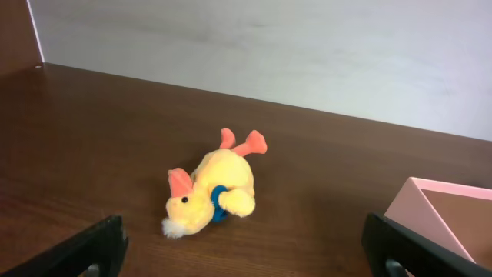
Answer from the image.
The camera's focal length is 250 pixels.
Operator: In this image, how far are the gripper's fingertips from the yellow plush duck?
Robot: 7.0 inches
